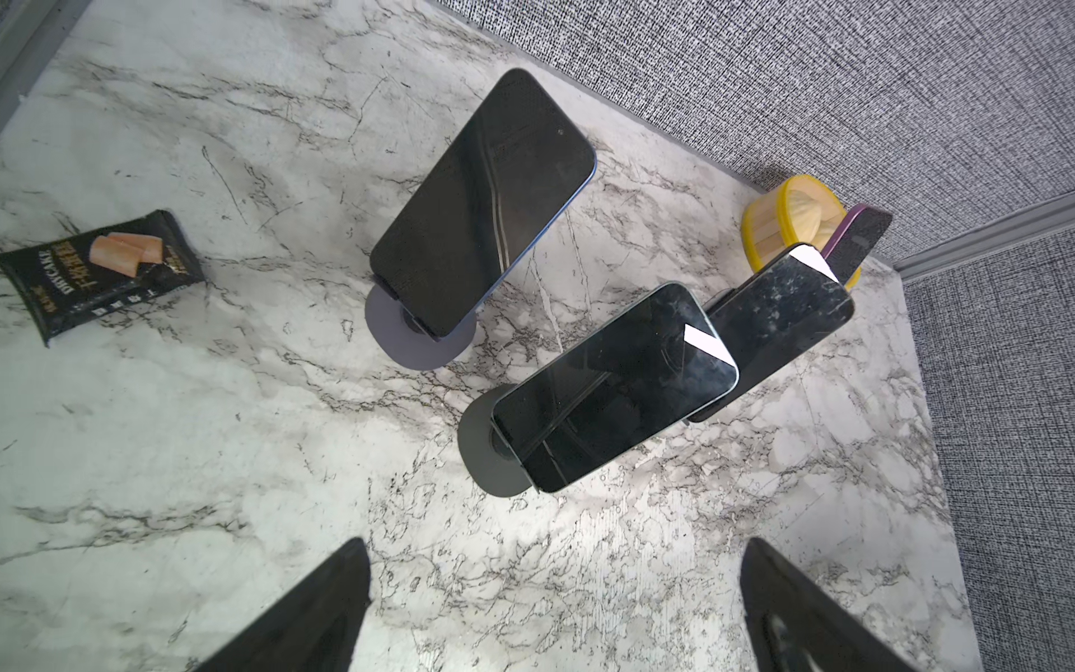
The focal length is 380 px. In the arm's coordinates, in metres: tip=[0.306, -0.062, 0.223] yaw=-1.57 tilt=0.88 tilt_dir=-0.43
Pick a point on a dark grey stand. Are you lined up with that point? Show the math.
Dark grey stand: pixel (494, 467)
Going straight down, the gripper lands at: (419, 501)
Gap right in the picture ~ 0.054 m
Gap up in the picture ~ 0.021 m
Picture right, in the arm's axes = (cos(yaw), sin(yaw)) = (cos(-1.57), sin(-1.57)) = (0.001, -1.000)
Picture up, in the arm's axes = (-sin(yaw), cos(yaw)) = (1.000, 0.001)
Move = gap right * picture right + gap up * picture up = 0.054 * (0.001, -1.000) + 0.021 * (1.000, 0.001) = (0.021, -0.054) m
Target = tip + move = (0.306, -0.062) + (0.021, -0.054) = (0.327, -0.116) m
Length of the move = sqrt(0.021**2 + (-0.054)**2) = 0.058 m
Lined up (within 0.02 m)? 0.058 >= 0.02, so no
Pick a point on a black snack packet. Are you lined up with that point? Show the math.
Black snack packet: pixel (106, 269)
Going straight down, the gripper lands at: (419, 501)
Gap right in the picture ~ -0.186 m
Gap up in the picture ~ 0.123 m
Picture right, in the arm's axes = (cos(yaw), sin(yaw)) = (cos(-1.57), sin(-1.57)) = (0.001, -1.000)
Picture up, in the arm's axes = (-sin(yaw), cos(yaw)) = (1.000, 0.001)
Move = gap right * picture right + gap up * picture up = -0.186 * (0.001, -1.000) + 0.123 * (1.000, 0.001) = (0.123, 0.186) m
Target = tip + move = (0.306, -0.062) + (0.123, 0.186) = (0.429, 0.124) m
Length of the move = sqrt(0.123**2 + 0.186**2) = 0.223 m
Lined up (within 0.02 m)? 0.223 >= 0.02, so no
